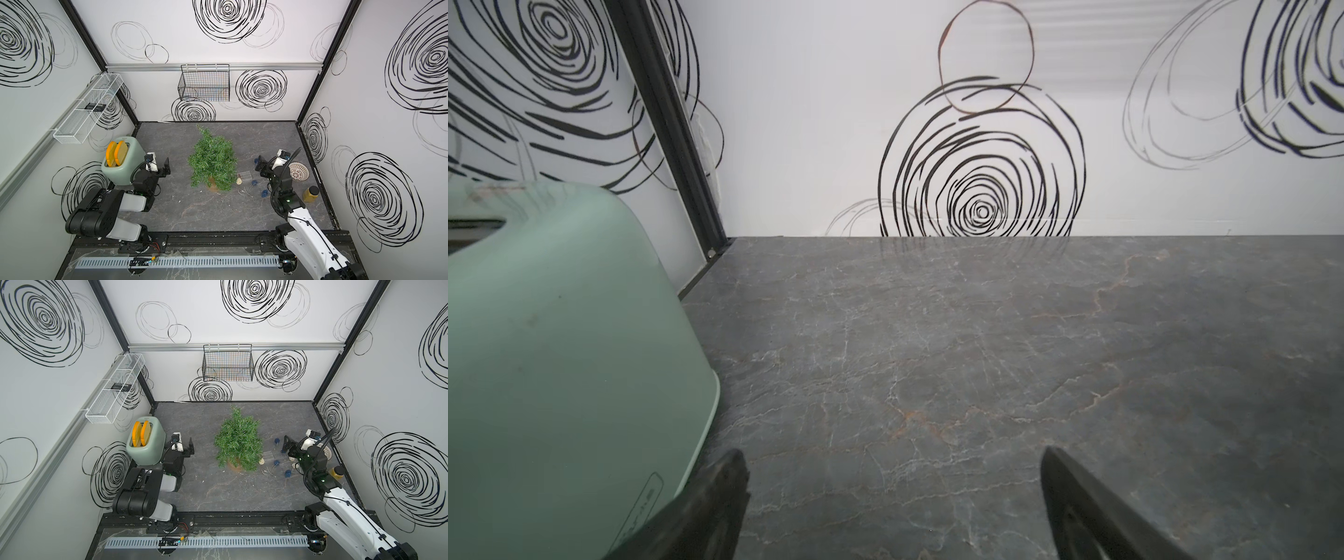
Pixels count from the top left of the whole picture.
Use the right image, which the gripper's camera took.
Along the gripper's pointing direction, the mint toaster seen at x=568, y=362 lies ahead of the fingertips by 1.5 inches.
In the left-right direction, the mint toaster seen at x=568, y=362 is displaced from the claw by 5.1 inches to the left.
